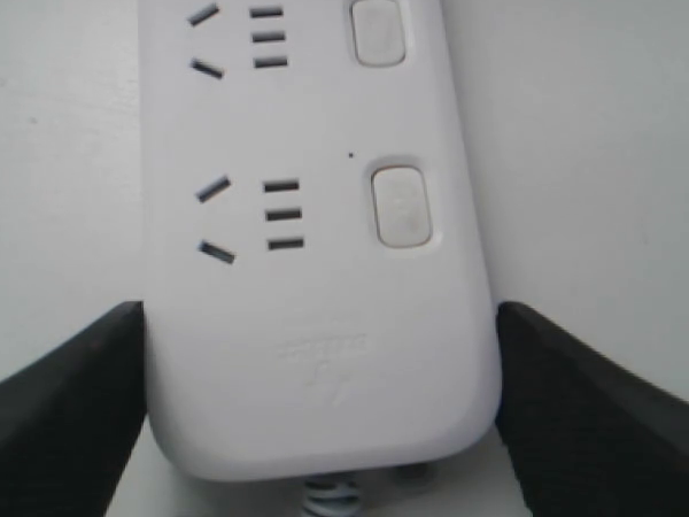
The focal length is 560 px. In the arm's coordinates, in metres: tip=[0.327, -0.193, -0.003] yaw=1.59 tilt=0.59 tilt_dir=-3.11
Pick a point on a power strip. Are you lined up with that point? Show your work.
Power strip: at (316, 254)
Spot straight below the gripper: (327, 366)
Error right in the picture ≈ -0.003 m
Error up in the picture ≈ 0.021 m
Picture right, in the arm's axes = (cos(yaw), sin(yaw)) = (cos(1.59), sin(1.59)) = (-0.019, 1.000)
Picture up, in the arm's axes = (-sin(yaw), cos(yaw)) = (-1.000, -0.019)
Move = error right × picture right + error up × picture up = -0.003 × (-0.019, 1.000) + 0.021 × (-1.000, -0.019) = (-0.021, -0.003) m
New position = tip + move = (0.327, -0.193) + (-0.021, -0.003) = (0.306, -0.196) m
Distance to move = √((-0.021)² + (-0.003)²) = 0.021 m
Lined up (within 0.02 m)? 0.021 ≥ 0.02, so no
